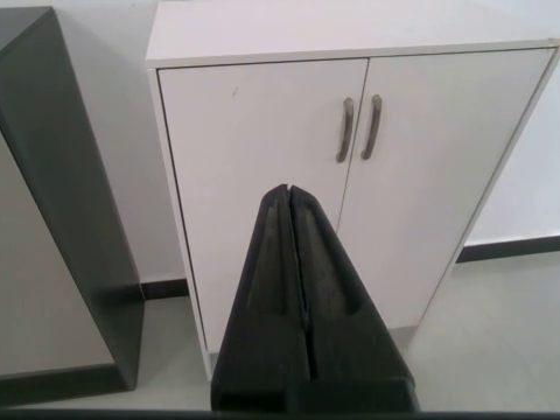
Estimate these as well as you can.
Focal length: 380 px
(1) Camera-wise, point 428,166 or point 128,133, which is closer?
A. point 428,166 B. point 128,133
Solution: A. point 428,166
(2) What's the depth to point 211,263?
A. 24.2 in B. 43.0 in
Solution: A. 24.2 in
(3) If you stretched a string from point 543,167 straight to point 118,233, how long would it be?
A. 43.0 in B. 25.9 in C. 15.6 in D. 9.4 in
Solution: A. 43.0 in
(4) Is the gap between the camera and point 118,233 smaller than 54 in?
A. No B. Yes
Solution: B. Yes
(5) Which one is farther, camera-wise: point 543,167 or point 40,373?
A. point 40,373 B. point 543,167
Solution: B. point 543,167
